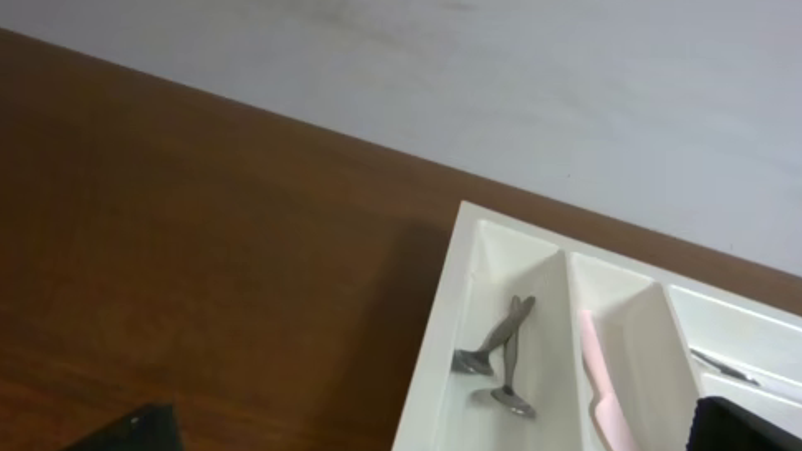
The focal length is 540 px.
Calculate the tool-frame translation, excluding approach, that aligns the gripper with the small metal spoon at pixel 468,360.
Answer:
19 millimeters right / 156 millimeters down
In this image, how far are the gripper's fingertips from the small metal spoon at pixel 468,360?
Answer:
264 millimeters
